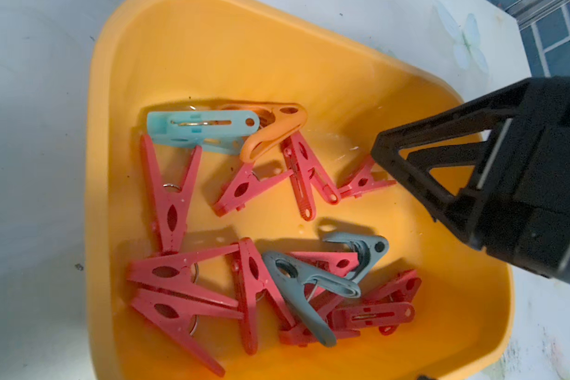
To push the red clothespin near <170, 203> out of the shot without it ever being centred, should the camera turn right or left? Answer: right
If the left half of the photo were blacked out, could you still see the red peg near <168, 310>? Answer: no
